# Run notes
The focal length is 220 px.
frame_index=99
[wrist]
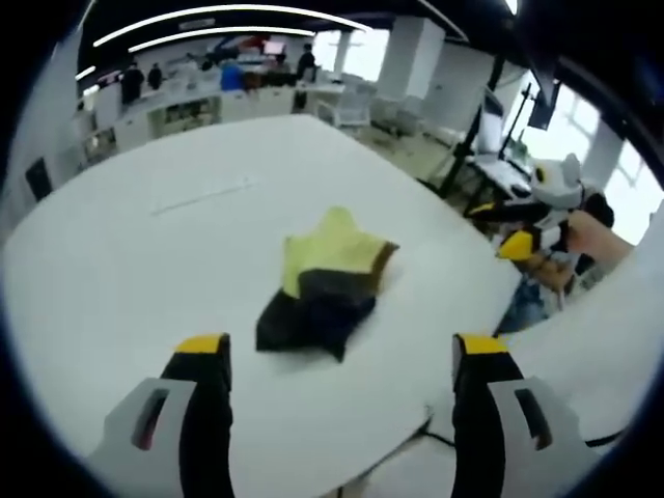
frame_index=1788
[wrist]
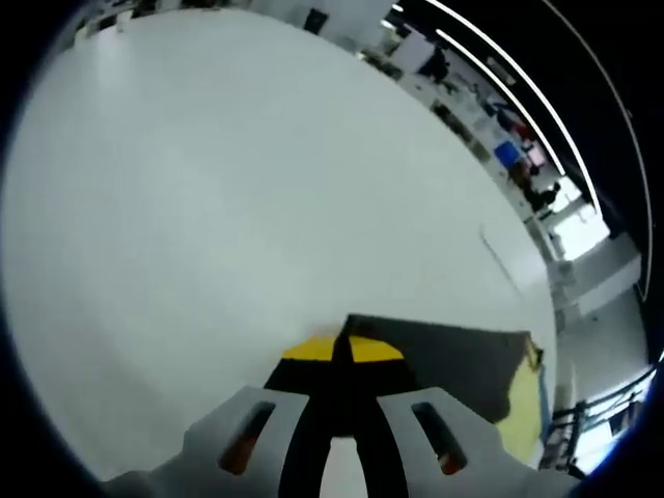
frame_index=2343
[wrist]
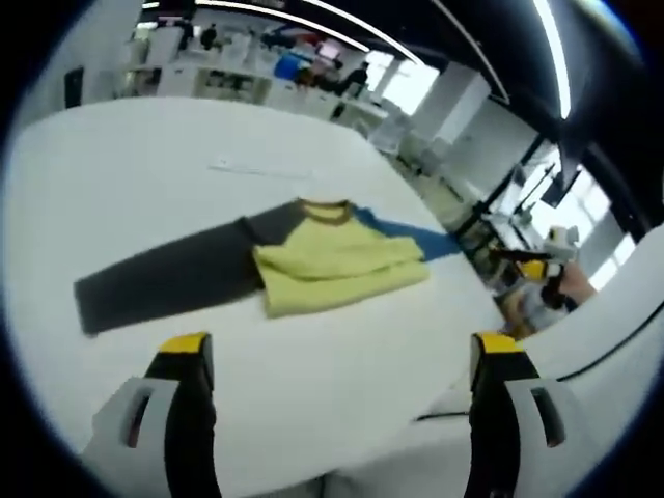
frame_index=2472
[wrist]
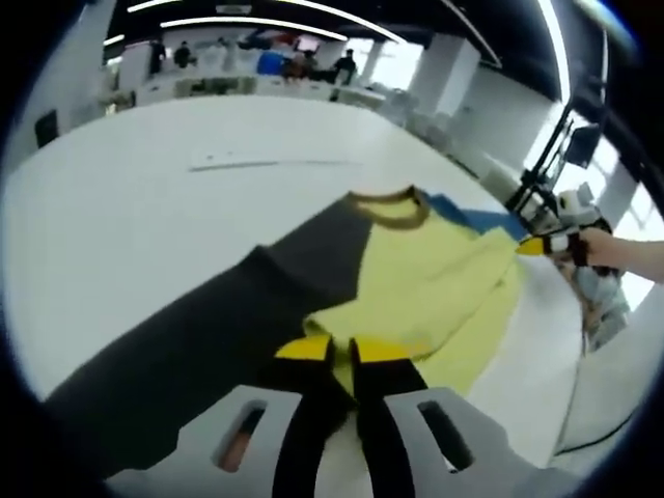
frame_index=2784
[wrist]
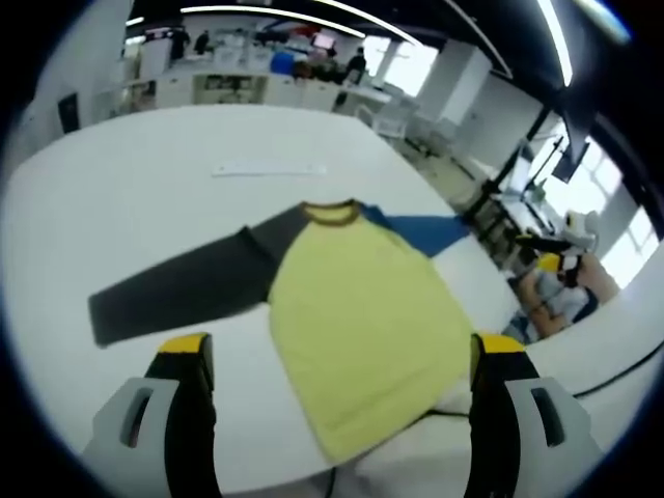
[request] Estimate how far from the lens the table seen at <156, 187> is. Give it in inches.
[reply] Around 13.5 inches.
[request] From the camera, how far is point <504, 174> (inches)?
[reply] Around 26.6 inches.
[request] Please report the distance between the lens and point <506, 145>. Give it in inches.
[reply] Around 122.8 inches.
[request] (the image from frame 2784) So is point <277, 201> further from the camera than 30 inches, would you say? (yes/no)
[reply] No.
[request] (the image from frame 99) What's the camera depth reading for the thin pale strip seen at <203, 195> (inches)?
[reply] Around 16.9 inches.
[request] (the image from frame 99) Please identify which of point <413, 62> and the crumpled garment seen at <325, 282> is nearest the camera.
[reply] The crumpled garment seen at <325, 282>.
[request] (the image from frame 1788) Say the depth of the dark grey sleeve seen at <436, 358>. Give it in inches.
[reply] Around 6.5 inches.
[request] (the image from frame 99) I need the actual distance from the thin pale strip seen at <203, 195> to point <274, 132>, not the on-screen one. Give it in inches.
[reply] Around 18.8 inches.
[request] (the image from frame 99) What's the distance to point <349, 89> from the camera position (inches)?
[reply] Around 72.6 inches.
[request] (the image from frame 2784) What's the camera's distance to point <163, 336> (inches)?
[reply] Around 7.8 inches.
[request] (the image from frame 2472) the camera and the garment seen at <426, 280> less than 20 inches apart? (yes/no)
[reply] Yes.
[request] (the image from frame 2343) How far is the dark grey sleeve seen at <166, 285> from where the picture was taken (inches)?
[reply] Around 8.6 inches.
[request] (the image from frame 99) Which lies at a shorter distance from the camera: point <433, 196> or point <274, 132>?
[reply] Point <433, 196>.
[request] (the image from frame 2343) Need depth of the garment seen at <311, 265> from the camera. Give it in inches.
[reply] Around 14.1 inches.
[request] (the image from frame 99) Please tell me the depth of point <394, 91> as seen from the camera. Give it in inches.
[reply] Around 130.4 inches.
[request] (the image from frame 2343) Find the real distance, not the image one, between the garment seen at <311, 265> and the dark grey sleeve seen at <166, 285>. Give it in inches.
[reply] Around 9.0 inches.
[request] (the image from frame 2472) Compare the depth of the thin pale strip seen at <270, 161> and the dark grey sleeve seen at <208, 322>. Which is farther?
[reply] The thin pale strip.
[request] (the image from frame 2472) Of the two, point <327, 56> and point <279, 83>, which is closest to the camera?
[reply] Point <279, 83>.
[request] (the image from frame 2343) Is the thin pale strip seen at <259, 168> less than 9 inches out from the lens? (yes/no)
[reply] No.
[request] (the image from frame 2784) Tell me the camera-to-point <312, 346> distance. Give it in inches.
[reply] Around 10.7 inches.
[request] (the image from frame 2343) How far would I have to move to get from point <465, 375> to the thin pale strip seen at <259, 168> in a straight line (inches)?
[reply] Around 25.5 inches.
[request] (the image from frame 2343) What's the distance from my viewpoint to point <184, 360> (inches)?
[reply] Around 2.5 inches.
